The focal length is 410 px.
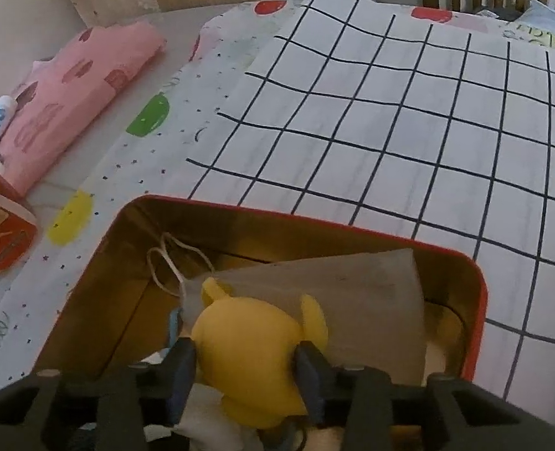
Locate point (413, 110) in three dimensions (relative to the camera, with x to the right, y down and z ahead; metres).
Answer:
(0.101, -0.086, 0.287)

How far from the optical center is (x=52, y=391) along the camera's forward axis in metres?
0.072

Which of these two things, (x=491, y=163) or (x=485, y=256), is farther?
(x=491, y=163)

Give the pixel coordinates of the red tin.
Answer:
(473, 313)

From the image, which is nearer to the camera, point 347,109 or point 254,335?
point 254,335

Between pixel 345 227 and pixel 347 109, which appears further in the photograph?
pixel 347 109

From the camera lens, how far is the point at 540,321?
0.184m

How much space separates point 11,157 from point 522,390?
0.493 meters

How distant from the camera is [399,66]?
31.9cm

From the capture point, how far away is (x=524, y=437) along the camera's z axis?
5.7cm

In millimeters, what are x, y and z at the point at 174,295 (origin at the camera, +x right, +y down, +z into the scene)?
(-61, 41, 236)

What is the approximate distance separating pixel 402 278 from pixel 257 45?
31.0cm

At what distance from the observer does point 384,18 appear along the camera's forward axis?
35.7cm

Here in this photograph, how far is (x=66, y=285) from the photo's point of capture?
27.5 cm

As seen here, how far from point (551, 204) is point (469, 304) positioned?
0.120m

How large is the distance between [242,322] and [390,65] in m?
0.273

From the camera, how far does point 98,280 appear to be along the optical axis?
0.201 meters

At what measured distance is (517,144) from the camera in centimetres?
24.9
